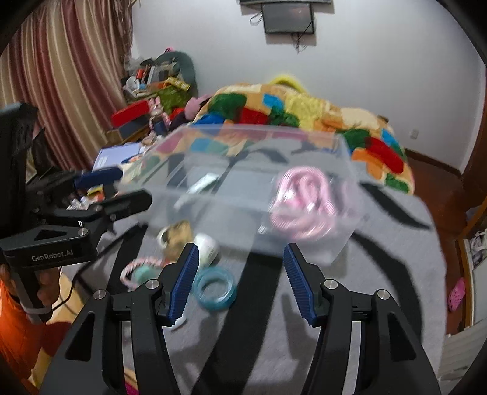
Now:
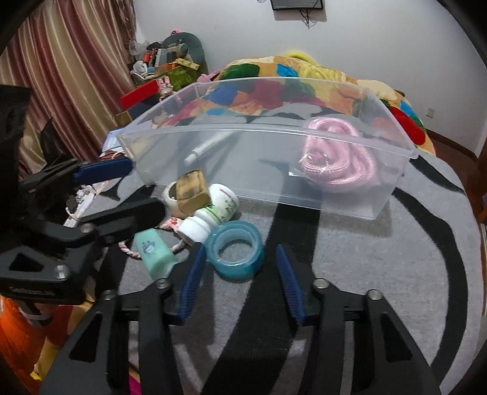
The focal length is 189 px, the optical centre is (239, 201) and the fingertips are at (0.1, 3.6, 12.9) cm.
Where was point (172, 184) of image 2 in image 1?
[163, 231]
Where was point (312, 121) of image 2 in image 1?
[286, 172]
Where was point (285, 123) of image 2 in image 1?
[263, 167]
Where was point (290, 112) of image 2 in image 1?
[272, 148]
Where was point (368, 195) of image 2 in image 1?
[327, 243]
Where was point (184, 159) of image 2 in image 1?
[173, 206]
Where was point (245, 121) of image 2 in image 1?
[228, 165]
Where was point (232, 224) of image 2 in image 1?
[212, 268]
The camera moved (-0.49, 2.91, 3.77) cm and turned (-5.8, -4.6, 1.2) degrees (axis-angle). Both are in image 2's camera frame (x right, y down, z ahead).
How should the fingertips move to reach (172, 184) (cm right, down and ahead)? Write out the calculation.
Match in image 1: (163, 231)
Lens distortion: too large to triangulate
Estimated depth ≈ 16.5 cm
Right of the camera ≈ -6.2 cm
Down from the camera ≈ -1.6 cm
Offset = (right, down, depth) - fingertips = (-6.2, -1.6, 16.5) - (0.1, 3.6, 12.9) = (-6.3, -5.2, 3.6) cm
Between the fingers? no
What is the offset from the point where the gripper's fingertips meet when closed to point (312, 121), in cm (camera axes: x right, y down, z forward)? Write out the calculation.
Match in image 1: (286, 172)
Lens distortion: too large to triangulate
Estimated depth ≈ 19.1 cm
Right of the camera ≈ 8.4 cm
Down from the camera ≈ -9.3 cm
Offset = (right, down, depth) - fingertips = (8.4, -9.3, 19.1) - (0.1, 3.6, 12.9) = (8.3, -12.9, 6.2) cm
Between the fingers? no
